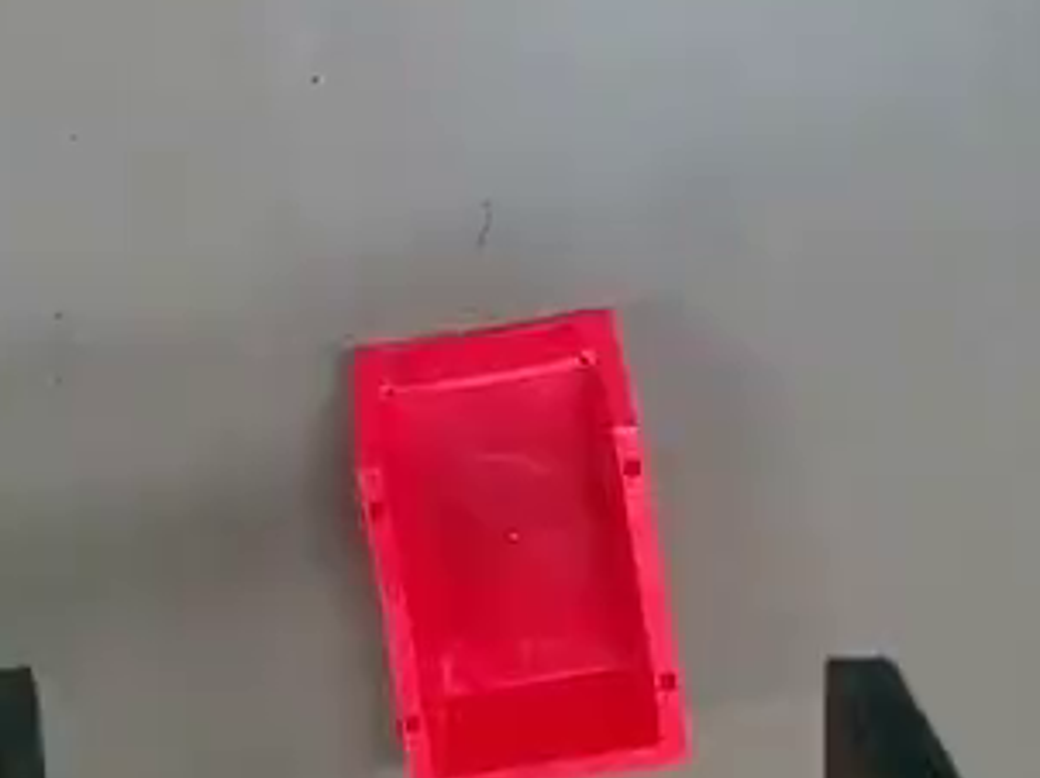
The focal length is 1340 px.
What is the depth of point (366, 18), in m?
0.582
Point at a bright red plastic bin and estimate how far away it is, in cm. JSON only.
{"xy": [514, 555], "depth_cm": 59.0}
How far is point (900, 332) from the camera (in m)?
0.593
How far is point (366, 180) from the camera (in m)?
0.587
